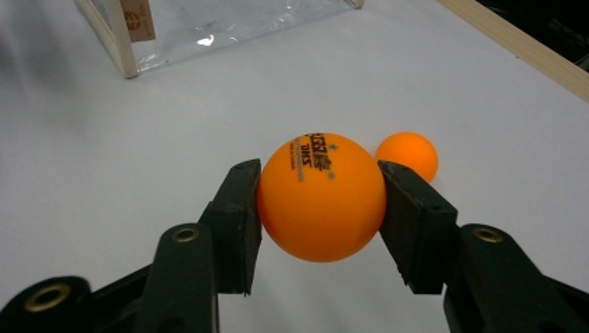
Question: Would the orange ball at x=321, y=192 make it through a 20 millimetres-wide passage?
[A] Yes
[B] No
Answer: B

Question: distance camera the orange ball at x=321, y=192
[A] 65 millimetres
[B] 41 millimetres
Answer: A

